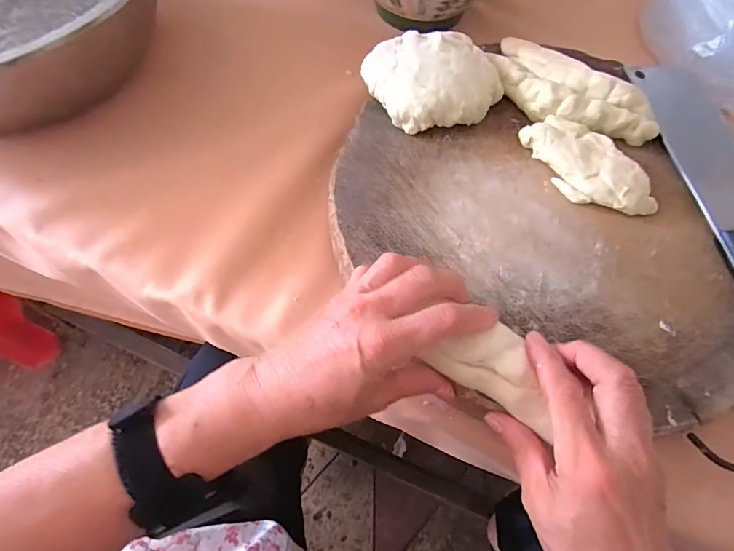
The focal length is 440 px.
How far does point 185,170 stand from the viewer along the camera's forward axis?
0.393 metres

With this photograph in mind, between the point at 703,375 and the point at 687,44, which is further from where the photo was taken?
the point at 687,44

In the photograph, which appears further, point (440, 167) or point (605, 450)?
point (440, 167)

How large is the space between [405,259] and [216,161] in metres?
0.229

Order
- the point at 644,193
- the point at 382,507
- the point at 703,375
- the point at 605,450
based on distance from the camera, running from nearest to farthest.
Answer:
the point at 605,450
the point at 703,375
the point at 644,193
the point at 382,507

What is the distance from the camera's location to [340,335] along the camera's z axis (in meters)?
0.236

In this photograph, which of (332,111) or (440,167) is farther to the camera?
(332,111)

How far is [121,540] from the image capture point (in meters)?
0.226

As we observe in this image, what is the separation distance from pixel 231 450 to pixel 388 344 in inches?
3.87

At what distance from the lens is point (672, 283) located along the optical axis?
31.9 centimetres

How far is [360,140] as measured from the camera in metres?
0.369

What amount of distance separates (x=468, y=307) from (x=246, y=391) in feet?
0.427

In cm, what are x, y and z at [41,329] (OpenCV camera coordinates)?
(-73.7, 12.2, 100.3)

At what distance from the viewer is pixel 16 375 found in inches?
39.73

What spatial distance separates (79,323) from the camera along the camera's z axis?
3.354 ft

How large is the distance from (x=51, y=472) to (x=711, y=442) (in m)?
0.419

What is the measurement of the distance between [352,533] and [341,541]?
1.04 inches

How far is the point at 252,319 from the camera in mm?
336

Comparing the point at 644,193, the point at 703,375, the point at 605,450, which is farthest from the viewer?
the point at 644,193

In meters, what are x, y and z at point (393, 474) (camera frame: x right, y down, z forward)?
(0.057, 0.424, 0.933)

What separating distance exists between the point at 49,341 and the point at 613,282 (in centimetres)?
118.0

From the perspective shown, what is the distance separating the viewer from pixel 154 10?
44.2cm

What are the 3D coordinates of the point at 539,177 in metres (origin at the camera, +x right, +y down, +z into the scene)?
(0.139, -0.079, 0.356)
